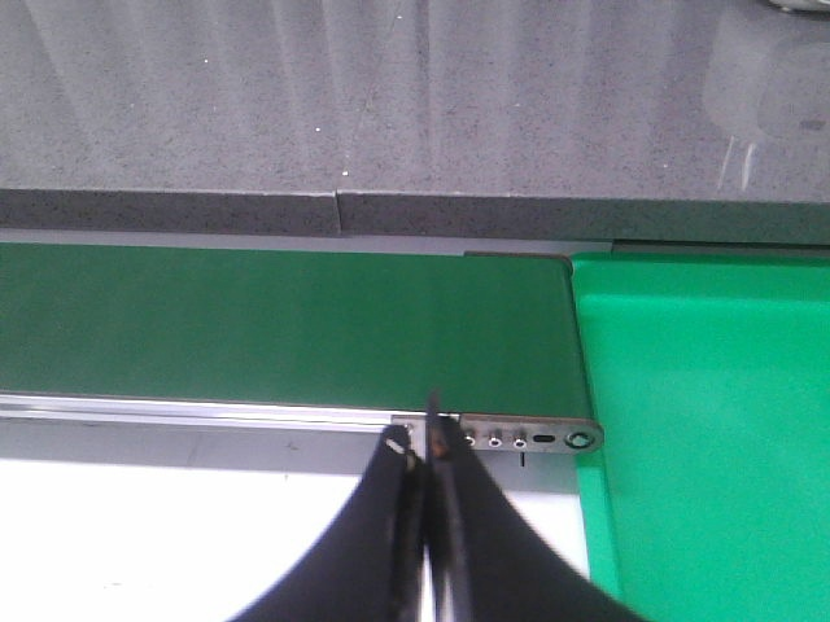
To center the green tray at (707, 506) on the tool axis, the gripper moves 17.5 centimetres to the right and 18.6 centimetres down.
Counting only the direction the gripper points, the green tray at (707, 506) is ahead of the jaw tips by 22.5 centimetres.
